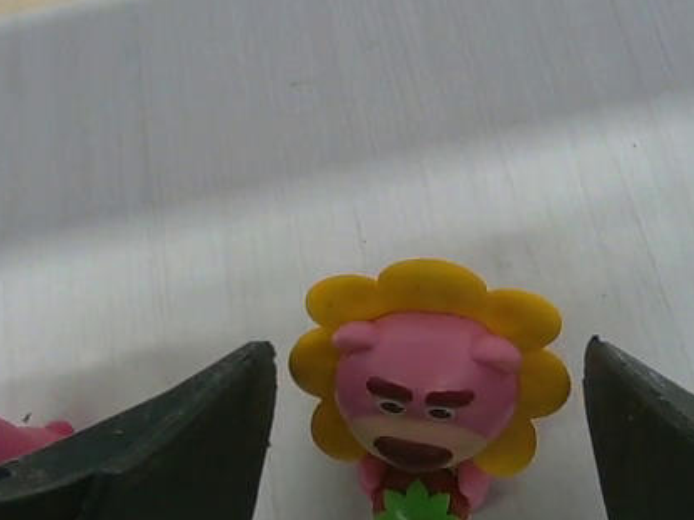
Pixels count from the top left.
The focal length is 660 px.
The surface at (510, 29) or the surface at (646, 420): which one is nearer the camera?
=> The surface at (646, 420).
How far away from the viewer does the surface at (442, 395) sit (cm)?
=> 12 cm.
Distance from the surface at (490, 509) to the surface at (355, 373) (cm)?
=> 6 cm.
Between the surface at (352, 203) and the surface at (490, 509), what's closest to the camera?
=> The surface at (490, 509).
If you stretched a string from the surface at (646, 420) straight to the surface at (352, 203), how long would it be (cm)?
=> 11 cm.
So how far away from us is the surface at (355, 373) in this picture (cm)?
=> 13 cm.
